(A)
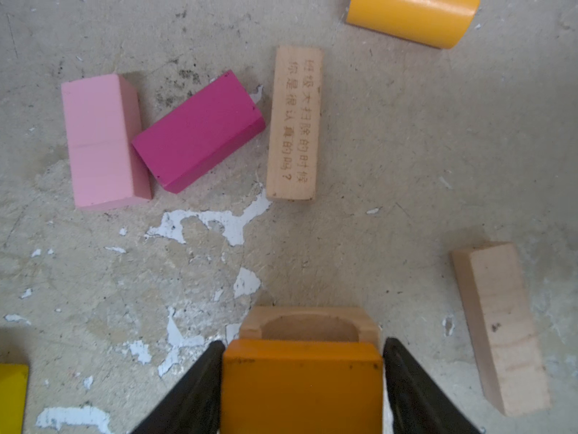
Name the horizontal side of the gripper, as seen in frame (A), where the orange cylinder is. Right
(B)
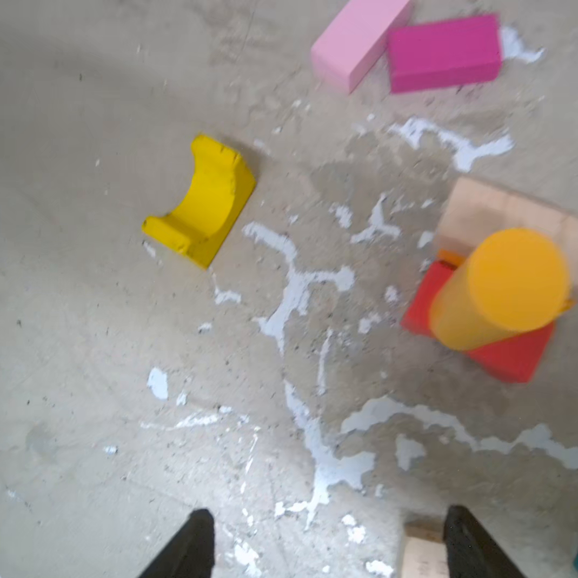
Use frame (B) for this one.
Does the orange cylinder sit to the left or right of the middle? Right
